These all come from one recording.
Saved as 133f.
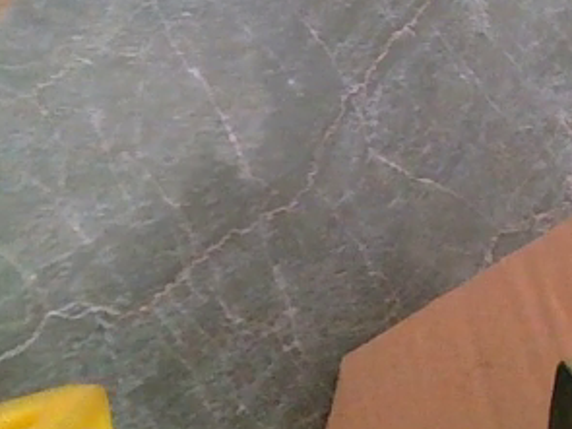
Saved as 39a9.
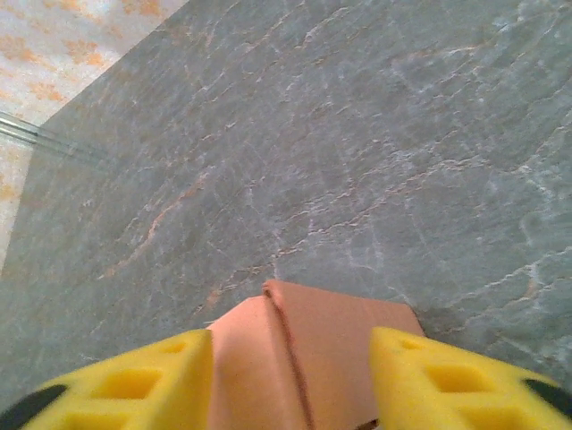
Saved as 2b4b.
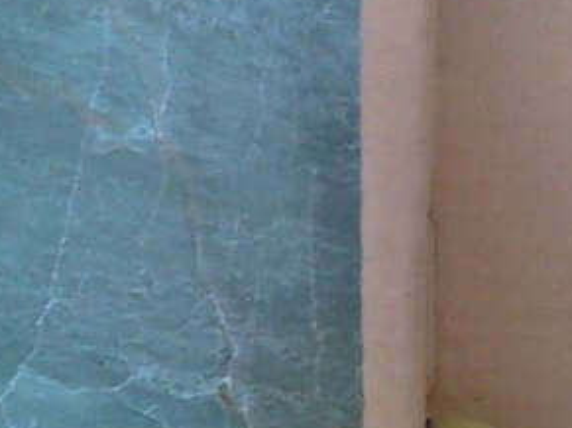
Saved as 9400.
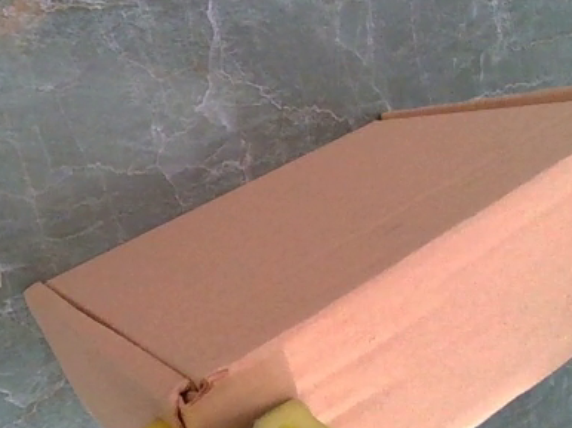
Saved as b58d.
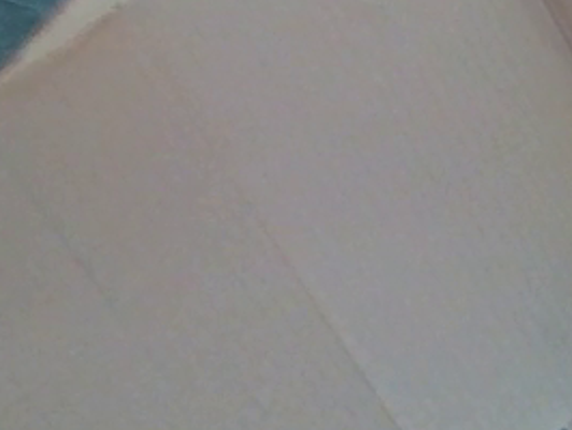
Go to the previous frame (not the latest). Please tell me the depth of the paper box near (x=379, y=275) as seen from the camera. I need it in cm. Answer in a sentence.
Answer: Along the camera's viewing axis, the paper box near (x=379, y=275) is 10.3cm out.
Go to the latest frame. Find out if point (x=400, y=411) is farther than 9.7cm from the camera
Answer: yes
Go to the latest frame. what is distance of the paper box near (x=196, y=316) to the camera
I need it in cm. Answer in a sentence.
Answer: The distance from the camera to the paper box near (x=196, y=316) comes out to 17.3cm.
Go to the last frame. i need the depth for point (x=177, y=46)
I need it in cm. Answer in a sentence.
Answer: In camera coordinates, point (x=177, y=46) has a depth of 17.5cm.
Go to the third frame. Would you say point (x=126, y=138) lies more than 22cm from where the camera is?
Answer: no
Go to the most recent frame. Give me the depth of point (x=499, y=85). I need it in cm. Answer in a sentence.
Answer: The z-distance from the camera to point (x=499, y=85) is 21.5cm.
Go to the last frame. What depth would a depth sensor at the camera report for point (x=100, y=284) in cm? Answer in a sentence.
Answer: From where the picture was taken, point (x=100, y=284) is about 16.4cm away.
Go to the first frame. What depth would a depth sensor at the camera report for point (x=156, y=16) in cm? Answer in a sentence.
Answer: The range from the camera to point (x=156, y=16) is 12.5cm.
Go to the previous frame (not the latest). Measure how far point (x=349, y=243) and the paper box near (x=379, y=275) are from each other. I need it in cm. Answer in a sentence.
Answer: The distance separating point (x=349, y=243) and the paper box near (x=379, y=275) is roughly 1.7cm.
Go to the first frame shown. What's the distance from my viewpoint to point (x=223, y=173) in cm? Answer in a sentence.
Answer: The camera sees point (x=223, y=173) at a depth of 13.2cm.
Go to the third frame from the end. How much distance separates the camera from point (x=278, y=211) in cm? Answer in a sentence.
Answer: From the lens, point (x=278, y=211) is about 10.7cm away.
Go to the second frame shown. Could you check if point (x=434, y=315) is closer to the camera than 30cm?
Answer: yes
